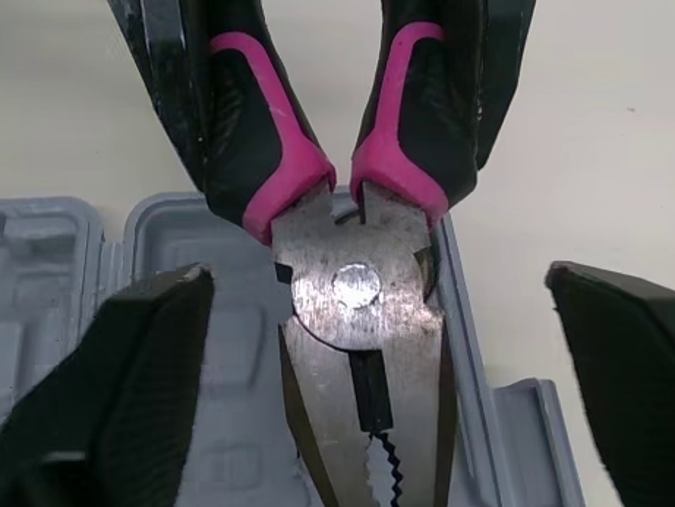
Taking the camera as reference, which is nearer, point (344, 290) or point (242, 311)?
point (344, 290)

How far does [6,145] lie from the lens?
0.23 m

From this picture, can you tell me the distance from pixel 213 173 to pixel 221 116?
0.01 metres

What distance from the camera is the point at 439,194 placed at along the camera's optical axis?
0.10 meters

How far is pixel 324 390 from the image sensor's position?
0.09m

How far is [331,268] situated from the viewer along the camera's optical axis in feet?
0.31

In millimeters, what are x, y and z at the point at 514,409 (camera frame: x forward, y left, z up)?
(185, -57, -50)

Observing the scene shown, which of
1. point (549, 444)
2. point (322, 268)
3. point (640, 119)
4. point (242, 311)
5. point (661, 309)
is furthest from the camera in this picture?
point (640, 119)

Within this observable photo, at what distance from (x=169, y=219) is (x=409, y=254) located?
13.7 centimetres

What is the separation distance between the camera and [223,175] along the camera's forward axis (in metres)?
0.10

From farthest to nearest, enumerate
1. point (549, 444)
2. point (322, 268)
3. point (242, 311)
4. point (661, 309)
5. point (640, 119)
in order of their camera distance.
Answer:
point (640, 119) > point (242, 311) > point (549, 444) > point (322, 268) > point (661, 309)

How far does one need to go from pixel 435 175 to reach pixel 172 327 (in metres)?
0.05

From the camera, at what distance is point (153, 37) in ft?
0.28

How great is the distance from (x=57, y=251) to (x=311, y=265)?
0.492 feet

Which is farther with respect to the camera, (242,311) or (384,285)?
(242,311)

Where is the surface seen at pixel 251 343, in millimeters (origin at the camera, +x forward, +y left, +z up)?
(202, 30, -31)

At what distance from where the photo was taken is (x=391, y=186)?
0.322ft

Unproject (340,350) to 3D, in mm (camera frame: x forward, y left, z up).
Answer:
(92, 0, -15)

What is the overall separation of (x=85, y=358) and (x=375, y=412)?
0.145 ft

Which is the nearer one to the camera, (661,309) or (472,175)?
(661,309)

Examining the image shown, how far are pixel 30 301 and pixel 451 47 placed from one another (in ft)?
0.56

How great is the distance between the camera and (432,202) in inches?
3.89

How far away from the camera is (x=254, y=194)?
0.10m
